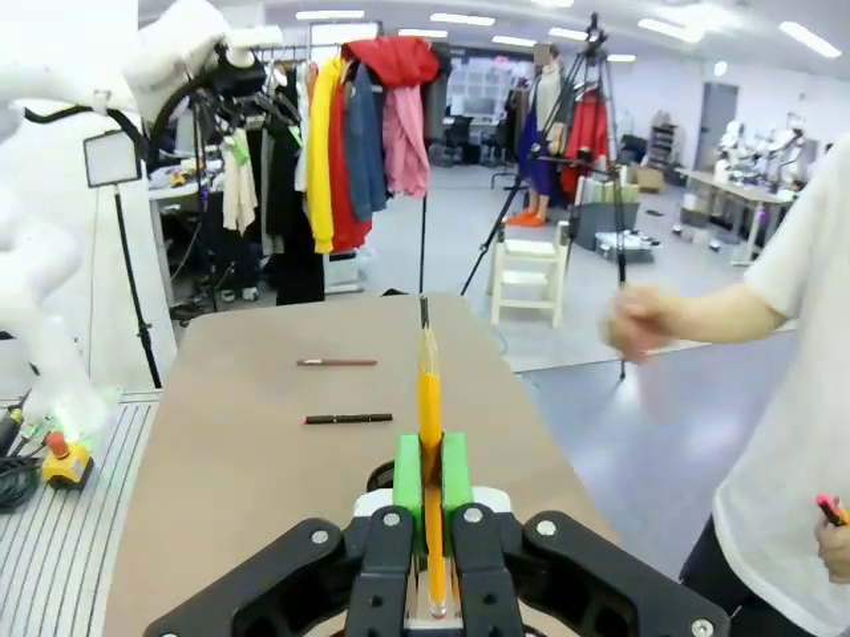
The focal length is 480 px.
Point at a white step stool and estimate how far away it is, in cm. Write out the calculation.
Location: (545, 252)
Edges: (492, 269), (565, 275)
Apparent size = sqrt((565 - 492)^2 + (275 - 269)^2) = 73 px
Actual size: about 44.6 cm
Distance = focal length * actual size / apparent size = 480 * 44.6 / 73 = 293.3 cm
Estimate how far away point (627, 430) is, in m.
2.05
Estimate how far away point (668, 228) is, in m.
4.88
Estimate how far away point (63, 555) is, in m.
0.55
